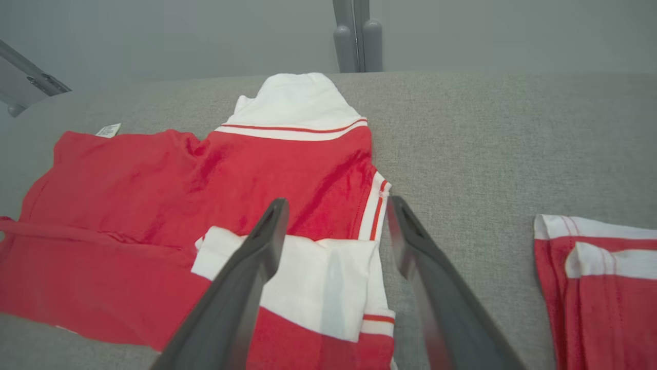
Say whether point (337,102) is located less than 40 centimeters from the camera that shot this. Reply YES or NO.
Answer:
YES.
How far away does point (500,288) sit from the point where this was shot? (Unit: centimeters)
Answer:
The camera is 16.6 centimeters from point (500,288).
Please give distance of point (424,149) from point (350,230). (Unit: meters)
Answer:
Approximately 0.099 meters.
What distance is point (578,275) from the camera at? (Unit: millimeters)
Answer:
Close to 141 millimeters.
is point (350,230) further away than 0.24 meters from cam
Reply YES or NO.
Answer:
NO.
